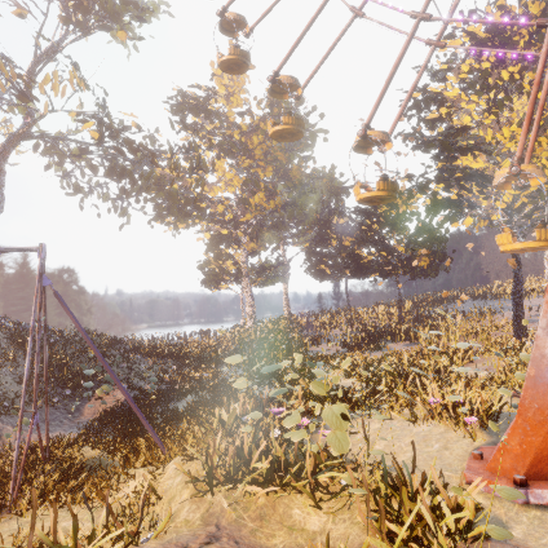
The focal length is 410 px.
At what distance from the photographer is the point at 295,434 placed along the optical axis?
339 inches

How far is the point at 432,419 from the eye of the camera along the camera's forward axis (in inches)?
494

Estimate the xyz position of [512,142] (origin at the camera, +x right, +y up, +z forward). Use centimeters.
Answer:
(1172, 647, 1892)

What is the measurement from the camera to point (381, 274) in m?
32.0

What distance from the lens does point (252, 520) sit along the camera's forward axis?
8.36m

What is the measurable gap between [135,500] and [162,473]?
0.89 m

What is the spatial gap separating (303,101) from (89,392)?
40866mm

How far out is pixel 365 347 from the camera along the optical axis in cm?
2784

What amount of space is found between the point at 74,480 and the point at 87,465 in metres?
0.86

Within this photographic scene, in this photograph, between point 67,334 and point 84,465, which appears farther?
point 67,334

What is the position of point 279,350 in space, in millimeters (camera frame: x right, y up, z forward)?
(527, -5028, 28763)

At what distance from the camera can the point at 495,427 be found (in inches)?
190

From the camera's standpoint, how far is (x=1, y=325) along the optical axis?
79.9 feet

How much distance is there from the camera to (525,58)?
70.2ft

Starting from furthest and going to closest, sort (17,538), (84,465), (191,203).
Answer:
(191,203)
(84,465)
(17,538)

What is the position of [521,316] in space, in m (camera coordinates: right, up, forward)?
(14.51, -2.35, 23.50)

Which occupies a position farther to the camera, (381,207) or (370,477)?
(381,207)

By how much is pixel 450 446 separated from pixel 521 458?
252cm

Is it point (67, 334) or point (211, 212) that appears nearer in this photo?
point (67, 334)

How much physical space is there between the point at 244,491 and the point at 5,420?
13.5m

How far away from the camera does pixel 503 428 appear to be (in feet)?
36.3

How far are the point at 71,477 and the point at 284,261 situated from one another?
45.2m

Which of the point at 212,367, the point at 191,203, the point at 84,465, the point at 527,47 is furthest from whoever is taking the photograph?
the point at 191,203
